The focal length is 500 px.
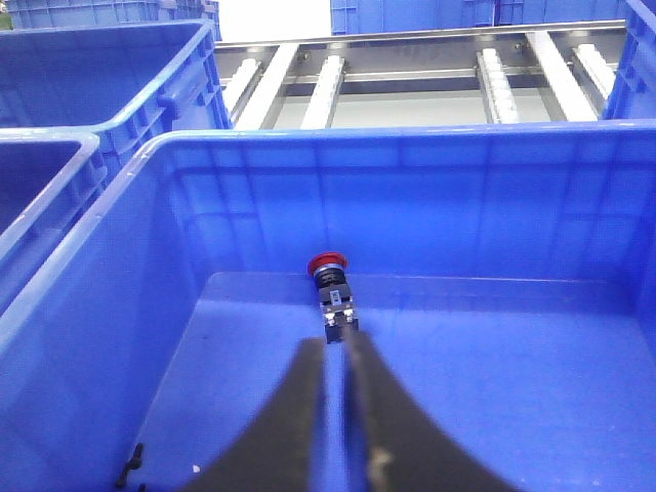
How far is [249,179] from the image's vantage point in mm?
448

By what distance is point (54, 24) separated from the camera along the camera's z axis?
57.84 inches

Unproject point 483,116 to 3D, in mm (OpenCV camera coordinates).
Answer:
(280, -209, 898)

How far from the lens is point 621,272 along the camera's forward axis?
0.454m

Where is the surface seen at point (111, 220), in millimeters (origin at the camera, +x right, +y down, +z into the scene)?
(-152, -9, 360)

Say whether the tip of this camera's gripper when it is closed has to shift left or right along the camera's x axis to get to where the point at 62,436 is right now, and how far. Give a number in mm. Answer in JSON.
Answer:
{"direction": "left", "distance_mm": 163}

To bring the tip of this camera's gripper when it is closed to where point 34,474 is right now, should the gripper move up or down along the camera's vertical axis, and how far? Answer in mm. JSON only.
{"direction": "down", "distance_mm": 104}

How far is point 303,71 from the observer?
3.445ft

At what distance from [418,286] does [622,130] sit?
0.698ft

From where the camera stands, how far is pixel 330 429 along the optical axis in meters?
0.098

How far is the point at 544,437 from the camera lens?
368mm

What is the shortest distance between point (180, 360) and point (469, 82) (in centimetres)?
80.6

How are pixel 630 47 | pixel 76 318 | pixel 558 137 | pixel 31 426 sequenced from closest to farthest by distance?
1. pixel 31 426
2. pixel 76 318
3. pixel 558 137
4. pixel 630 47

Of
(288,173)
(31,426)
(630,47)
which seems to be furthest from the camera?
(630,47)

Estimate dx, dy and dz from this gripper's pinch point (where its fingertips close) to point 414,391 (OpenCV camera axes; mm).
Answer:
(69, 94, 290)

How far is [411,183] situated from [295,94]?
0.645m

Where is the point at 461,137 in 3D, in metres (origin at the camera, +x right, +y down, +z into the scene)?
(0.108, -0.076, 0.398)

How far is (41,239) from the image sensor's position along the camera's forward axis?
36.8 centimetres

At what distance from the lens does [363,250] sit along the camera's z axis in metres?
0.485

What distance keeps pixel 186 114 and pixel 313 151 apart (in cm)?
25.1

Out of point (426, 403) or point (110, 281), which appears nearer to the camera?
point (110, 281)

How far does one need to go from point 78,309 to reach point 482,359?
310 millimetres

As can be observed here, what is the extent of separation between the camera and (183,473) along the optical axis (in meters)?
0.369

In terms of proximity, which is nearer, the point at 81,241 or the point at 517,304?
the point at 81,241

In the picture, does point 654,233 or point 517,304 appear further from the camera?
point 517,304

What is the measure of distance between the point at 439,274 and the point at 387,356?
0.105m

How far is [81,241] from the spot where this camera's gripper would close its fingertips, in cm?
27.0
